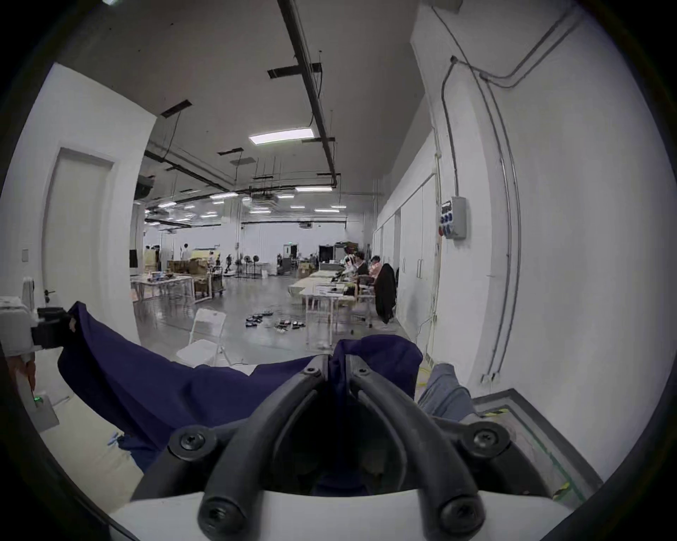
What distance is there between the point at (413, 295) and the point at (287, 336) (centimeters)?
205 cm
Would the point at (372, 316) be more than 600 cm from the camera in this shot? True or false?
false
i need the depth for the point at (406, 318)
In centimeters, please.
326 cm
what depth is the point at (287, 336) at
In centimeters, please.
295 cm
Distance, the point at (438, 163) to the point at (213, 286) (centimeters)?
592 cm
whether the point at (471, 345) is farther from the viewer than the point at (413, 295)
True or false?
false
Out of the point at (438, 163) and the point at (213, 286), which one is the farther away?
the point at (213, 286)
